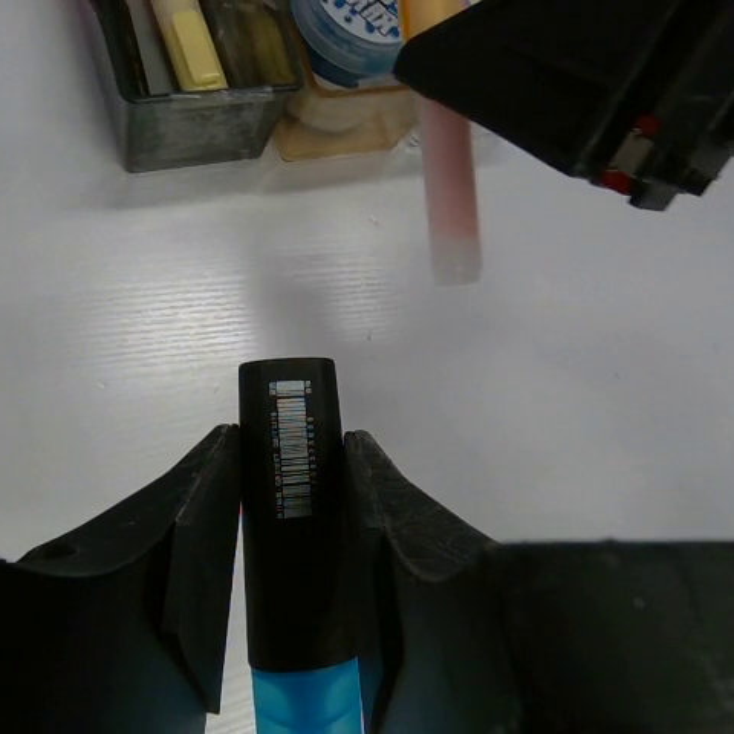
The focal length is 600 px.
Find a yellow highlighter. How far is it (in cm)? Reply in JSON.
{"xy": [187, 38], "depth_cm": 30.2}
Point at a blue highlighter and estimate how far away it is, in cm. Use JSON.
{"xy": [292, 497], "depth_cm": 13.4}
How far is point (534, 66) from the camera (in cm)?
17.4
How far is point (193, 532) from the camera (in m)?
0.09
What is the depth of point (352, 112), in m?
0.30
